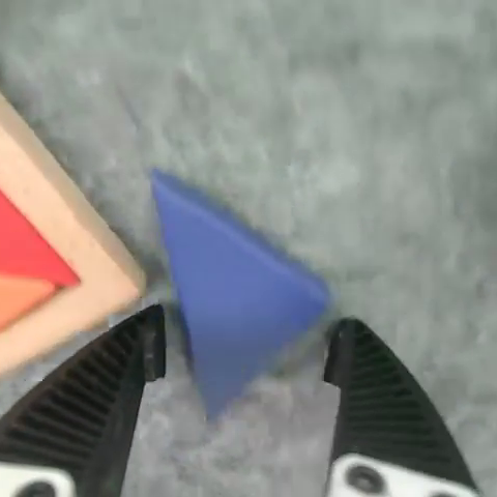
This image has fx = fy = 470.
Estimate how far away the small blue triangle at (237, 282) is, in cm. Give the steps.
True span ≈ 3.3 cm
Edge pixels: (178, 296), (304, 268)
Span in the image = √((304 - 178)² + (296 - 268)²) = 129 px
Distance = focal length · true span / span in the image = 470 · 3.3 / 129 = 12.0 cm
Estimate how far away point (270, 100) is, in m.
0.101
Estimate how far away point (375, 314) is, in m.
0.126
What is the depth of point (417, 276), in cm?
12.0
